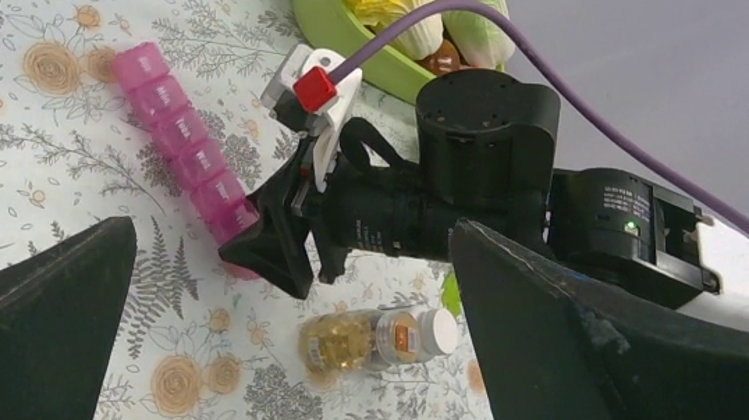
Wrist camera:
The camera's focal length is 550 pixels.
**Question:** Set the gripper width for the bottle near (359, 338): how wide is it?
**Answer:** About 4.5 cm.

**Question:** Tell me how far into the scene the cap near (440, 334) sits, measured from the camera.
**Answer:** About 46.3 cm.

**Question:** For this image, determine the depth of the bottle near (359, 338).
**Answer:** About 42.9 cm.

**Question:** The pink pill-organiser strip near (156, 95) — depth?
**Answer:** About 41.3 cm.

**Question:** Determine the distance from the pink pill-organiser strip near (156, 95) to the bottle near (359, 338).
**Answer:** About 24.6 cm.

